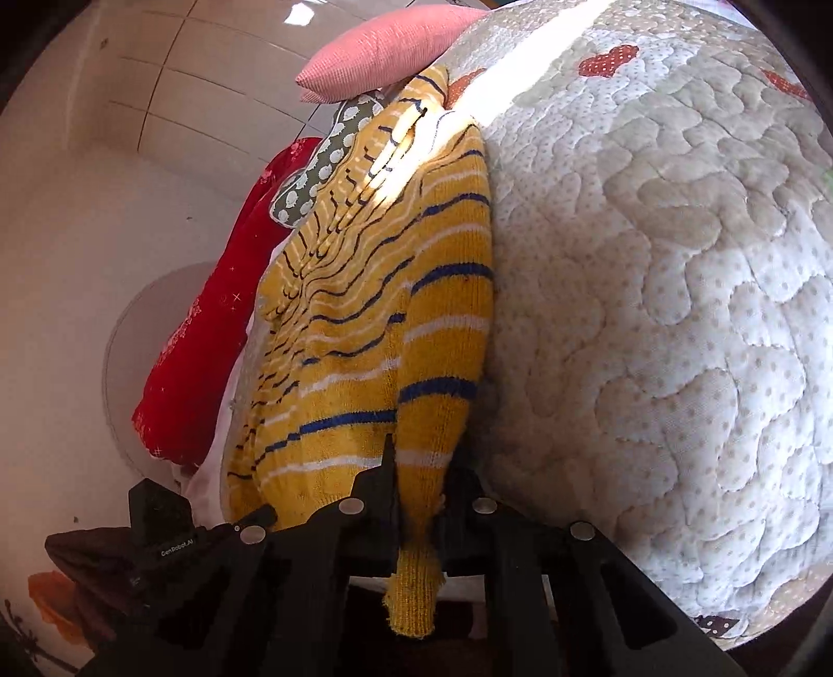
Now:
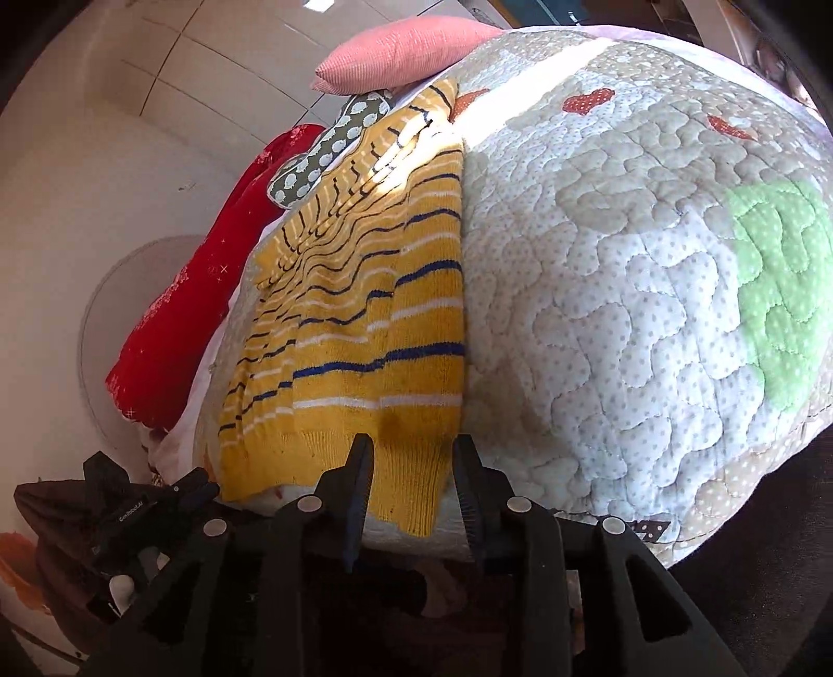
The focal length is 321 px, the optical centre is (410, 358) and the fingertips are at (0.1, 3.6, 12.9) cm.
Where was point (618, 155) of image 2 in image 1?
[673, 124]
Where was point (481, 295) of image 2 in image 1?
[515, 353]
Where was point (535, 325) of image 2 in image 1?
[599, 407]
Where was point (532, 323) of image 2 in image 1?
[594, 403]
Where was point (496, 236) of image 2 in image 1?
[527, 255]
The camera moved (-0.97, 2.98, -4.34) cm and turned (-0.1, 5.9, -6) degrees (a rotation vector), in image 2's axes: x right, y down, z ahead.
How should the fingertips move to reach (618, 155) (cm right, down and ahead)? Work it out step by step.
Match in image 1: (673, 124)
Lens distortion: too large to triangulate
Estimated depth ≈ 11.5 cm
Right of the camera ≈ 10.9 cm
Down from the camera ≈ -10.6 cm
Offset = (right, down, depth) - fingertips = (10.9, -10.6, 11.5) - (0.1, 3.6, 12.9) = (10.8, -14.2, -1.4) cm
If I closed now, would that point be between the fingertips? no
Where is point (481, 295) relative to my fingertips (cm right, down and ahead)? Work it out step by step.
Match in image 1: (515, 353)
Lens distortion: small
Without the rotation = (515, 353) rotated by (0.1, -5.9, 6) degrees = (480, 362)
Parallax in y = 362 - 295 = 67 px
Pixels from centre = 362 - 358 = 4 px
Depth = (focal length * move down - pixels from centre * move ahead) / parallax = (321 * 2.98 - 4 * (-4.34)) / 67 = (956.58 - (-17.36)) / 67 = 973.94 / 67 = 14.5 cm
Right of the camera ≈ 3.3 cm
Down from the camera ≈ -3.0 cm
Offset = (right, down, depth) - fingertips = (3.3, -3.0, 14.5) - (0.1, 3.6, 12.9) = (3.2, -6.6, 1.6) cm
If I closed now, would that point be between the fingertips? no
